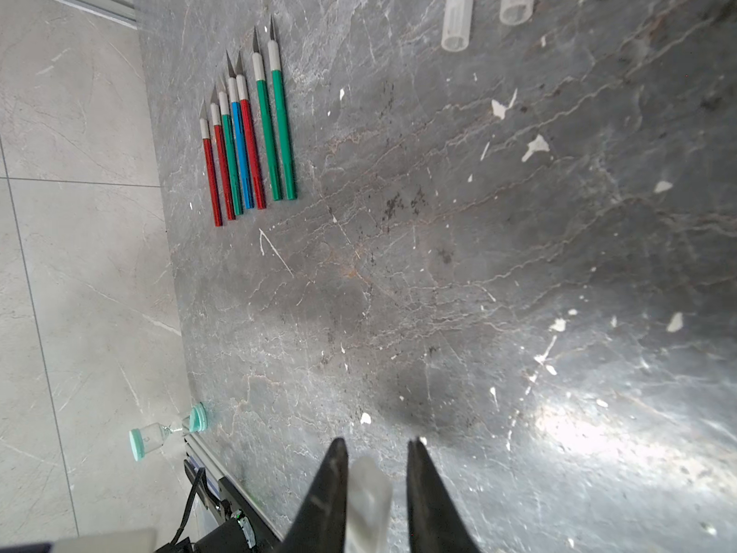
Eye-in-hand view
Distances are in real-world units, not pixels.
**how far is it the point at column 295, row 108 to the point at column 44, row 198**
53.1 cm

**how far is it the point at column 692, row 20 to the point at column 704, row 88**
2.0 cm

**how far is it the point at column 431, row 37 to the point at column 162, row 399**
73.2 cm

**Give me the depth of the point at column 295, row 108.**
24.6 cm

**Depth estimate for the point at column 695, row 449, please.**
10.6 cm

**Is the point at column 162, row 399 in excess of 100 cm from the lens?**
No

